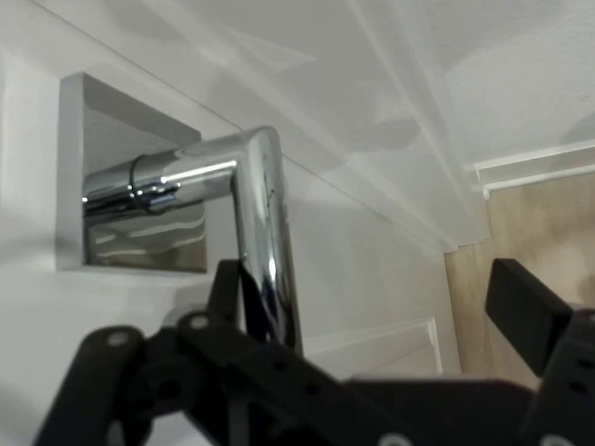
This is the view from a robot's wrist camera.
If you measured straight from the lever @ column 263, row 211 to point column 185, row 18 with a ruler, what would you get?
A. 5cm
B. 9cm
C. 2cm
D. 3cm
B
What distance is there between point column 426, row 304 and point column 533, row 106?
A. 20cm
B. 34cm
B
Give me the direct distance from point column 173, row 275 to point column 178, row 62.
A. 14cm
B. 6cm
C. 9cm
C
